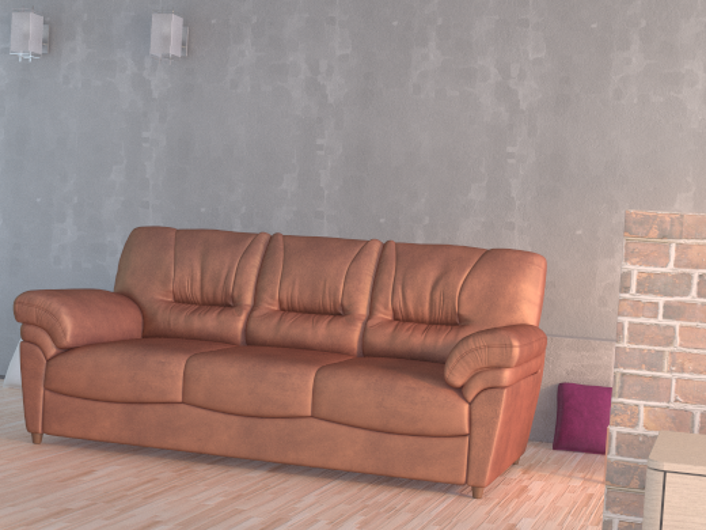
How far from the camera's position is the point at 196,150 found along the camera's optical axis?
6.80 m

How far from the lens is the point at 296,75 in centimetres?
662

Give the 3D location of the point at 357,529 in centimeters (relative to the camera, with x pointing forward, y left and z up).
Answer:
(397, -2, -88)

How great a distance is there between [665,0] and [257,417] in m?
2.99

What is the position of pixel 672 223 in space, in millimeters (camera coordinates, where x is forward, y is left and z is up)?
(2476, -660, 85)

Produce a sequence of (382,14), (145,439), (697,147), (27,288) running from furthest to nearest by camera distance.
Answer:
(27,288) → (382,14) → (697,147) → (145,439)

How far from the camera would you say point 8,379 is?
6.78 meters

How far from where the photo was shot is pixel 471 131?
6322mm

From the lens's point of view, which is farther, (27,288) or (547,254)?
(27,288)

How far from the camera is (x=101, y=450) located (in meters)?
5.09

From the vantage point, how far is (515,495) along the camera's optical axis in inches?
184

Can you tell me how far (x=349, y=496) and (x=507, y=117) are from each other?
256 centimetres

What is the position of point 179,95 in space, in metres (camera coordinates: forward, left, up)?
(6.83, 0.97, 0.95)

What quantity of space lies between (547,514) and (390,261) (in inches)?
59.8

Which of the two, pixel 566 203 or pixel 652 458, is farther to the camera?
pixel 566 203

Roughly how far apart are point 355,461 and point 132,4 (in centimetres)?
341

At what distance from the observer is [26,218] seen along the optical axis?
23.4 ft

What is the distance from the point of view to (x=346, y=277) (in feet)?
17.9

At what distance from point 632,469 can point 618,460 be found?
0.03 m

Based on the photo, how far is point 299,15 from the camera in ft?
21.7

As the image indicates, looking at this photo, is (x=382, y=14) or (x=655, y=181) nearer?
(x=655, y=181)

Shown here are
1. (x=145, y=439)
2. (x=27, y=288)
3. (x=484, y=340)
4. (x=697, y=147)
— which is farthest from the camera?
(x=27, y=288)

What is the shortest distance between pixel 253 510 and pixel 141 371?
103 cm
